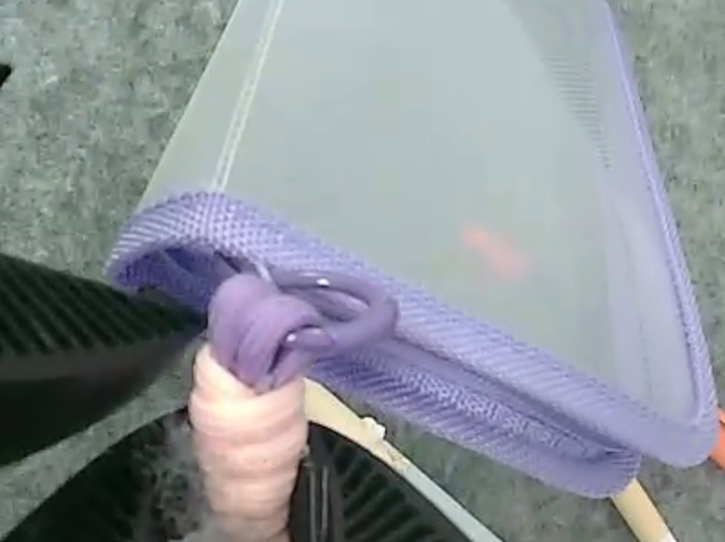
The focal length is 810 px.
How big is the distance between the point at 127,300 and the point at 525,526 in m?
0.212

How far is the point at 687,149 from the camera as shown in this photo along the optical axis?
0.318m

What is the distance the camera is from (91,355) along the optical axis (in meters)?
0.094

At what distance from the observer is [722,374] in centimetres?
31.2

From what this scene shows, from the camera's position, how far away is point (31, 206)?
0.252 m

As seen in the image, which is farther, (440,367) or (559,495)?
(559,495)

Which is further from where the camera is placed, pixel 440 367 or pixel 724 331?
pixel 724 331

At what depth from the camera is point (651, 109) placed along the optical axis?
317 mm

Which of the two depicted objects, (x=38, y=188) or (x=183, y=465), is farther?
(x=38, y=188)

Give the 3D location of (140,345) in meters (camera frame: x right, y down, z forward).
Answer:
(-0.029, 0.010, 0.104)

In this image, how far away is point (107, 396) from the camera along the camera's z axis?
98 mm

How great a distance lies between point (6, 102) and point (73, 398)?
19.3 centimetres

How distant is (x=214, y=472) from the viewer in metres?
0.113

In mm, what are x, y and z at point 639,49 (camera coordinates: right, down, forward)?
(102, -82, 317)

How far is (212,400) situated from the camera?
11.2 centimetres

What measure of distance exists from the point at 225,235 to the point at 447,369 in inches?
1.94

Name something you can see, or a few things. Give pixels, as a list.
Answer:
- cream pen [469,528]
